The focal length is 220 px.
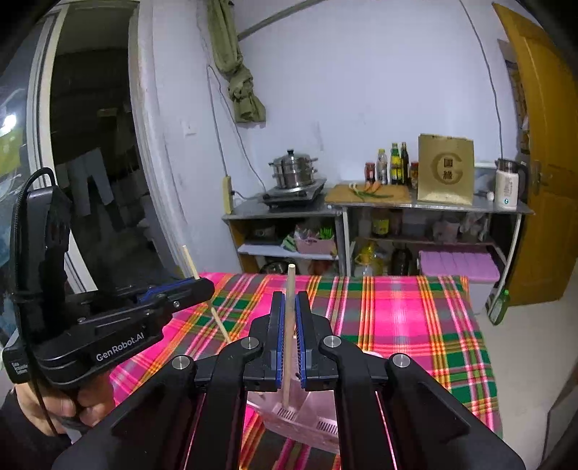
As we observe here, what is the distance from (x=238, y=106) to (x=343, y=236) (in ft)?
3.709

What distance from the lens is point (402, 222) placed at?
1248 mm

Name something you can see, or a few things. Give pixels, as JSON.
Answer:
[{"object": "holder", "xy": [318, 423]}, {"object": "dark doorway", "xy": [90, 144]}]

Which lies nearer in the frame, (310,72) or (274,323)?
(274,323)

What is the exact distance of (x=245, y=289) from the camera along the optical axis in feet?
1.924

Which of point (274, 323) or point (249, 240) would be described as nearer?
point (274, 323)

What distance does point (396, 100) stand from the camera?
1031 millimetres

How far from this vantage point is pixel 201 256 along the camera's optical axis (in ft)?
3.996

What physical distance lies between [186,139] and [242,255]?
84.3cm

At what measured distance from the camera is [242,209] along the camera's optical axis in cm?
137.5

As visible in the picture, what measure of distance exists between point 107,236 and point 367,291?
3.129 meters

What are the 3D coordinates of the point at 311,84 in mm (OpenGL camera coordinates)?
(161, 1036, -1184)

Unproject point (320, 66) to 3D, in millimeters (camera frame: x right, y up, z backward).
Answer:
(213, 1144, -1098)

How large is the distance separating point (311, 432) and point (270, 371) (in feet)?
0.619

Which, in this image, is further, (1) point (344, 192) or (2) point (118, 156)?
(2) point (118, 156)

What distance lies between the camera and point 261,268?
1641 mm

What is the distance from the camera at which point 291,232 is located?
52.81 inches

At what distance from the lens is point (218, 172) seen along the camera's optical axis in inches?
49.19
